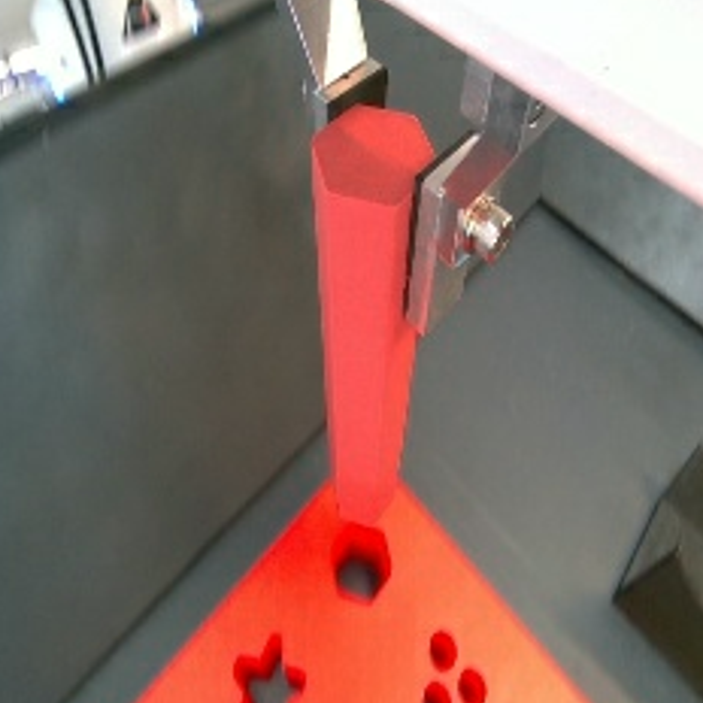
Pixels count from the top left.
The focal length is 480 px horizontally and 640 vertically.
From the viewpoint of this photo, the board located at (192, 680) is 10 in away.
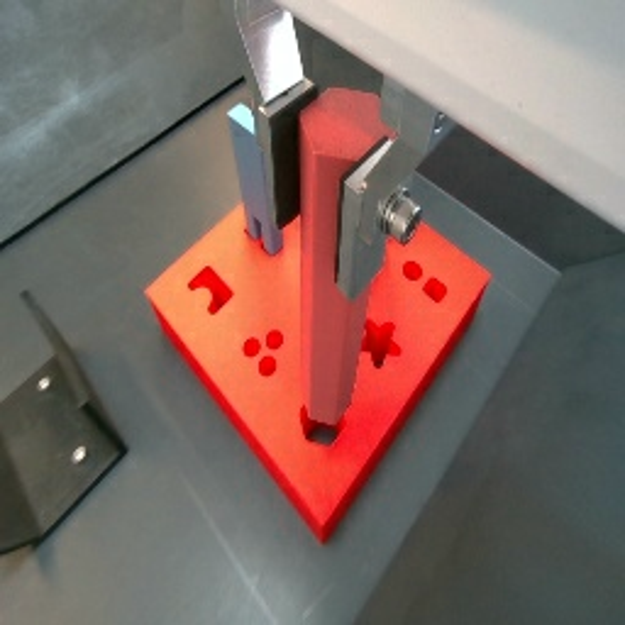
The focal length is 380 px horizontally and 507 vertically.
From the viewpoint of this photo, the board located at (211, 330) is 13 in away.
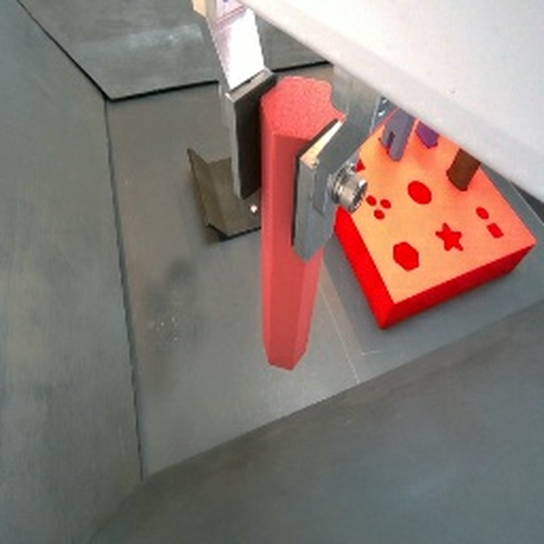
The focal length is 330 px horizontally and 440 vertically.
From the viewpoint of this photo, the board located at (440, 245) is 17 in away.
